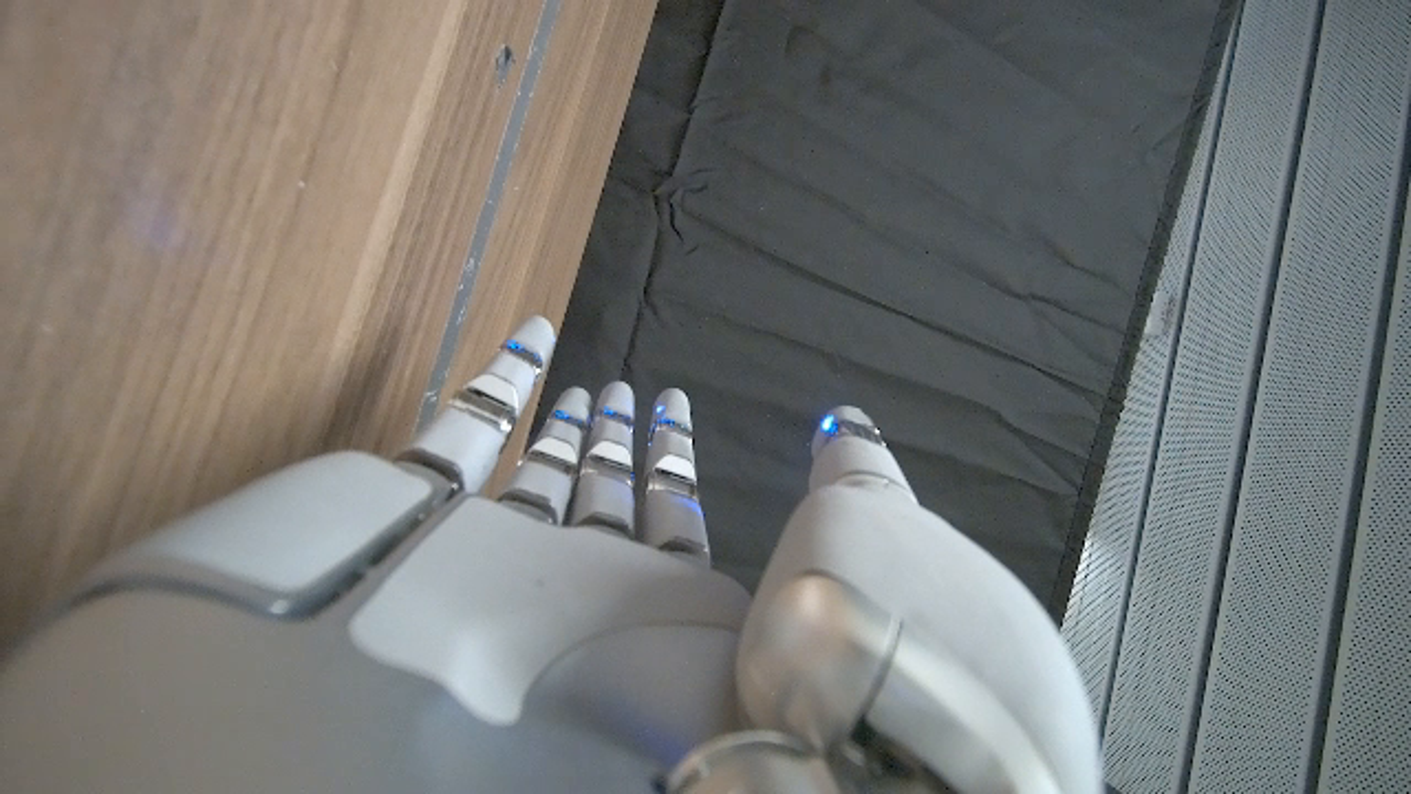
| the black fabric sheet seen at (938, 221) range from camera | 730 millimetres |
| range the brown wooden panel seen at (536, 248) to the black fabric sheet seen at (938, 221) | 627 millimetres |
